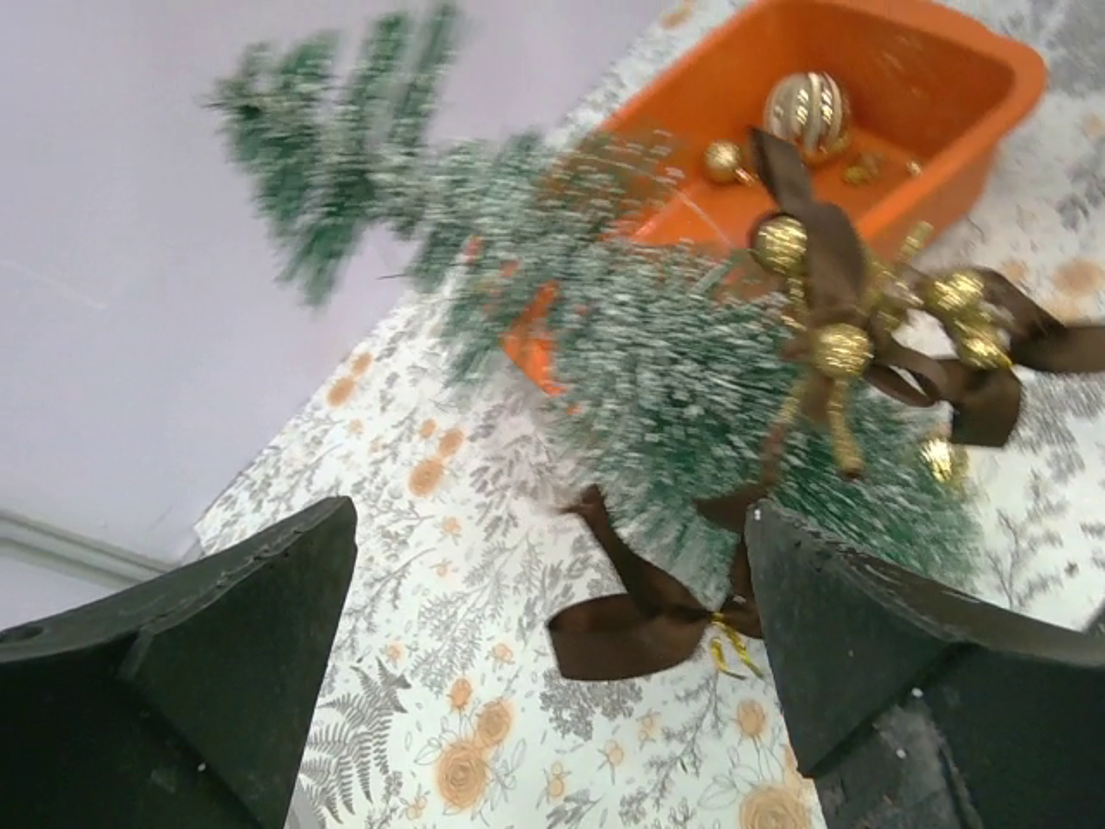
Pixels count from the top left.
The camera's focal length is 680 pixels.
Distance of the ribbon garland at pixel 850,297 from the lens? Use a full sentence.
Answer: The range from the camera to the ribbon garland at pixel 850,297 is 159 mm.
How wide do my fingers need to spread to hold the gold glitter bauble at pixel 841,346? Use a full sentence.
Answer: To grasp the gold glitter bauble at pixel 841,346, the gripper must open about 12 mm.
The gold glitter bauble at pixel 841,346 — depth? Use a full sentence.
Answer: The gold glitter bauble at pixel 841,346 is at a depth of 147 mm.
